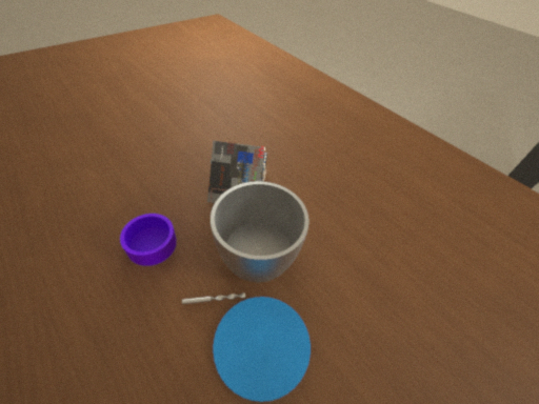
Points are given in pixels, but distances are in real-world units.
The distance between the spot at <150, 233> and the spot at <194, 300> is 116 millimetres.
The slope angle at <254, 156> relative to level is 51 degrees.
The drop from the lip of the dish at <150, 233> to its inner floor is 23 millimetres.
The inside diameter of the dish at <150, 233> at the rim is 53 millimetres.
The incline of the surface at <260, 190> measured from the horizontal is 88 degrees.
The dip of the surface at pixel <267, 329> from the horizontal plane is 0 degrees.
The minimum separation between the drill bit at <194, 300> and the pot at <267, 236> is 15 millimetres.
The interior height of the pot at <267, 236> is 66 millimetres.
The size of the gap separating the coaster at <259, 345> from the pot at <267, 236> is 18 millimetres.
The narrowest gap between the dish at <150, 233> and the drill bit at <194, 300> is 59 millimetres.
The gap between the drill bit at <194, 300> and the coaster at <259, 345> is 4 millimetres.
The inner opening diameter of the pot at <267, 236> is 100 millimetres.
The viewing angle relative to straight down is 41 degrees.
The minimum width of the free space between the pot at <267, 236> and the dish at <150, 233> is 55 millimetres.
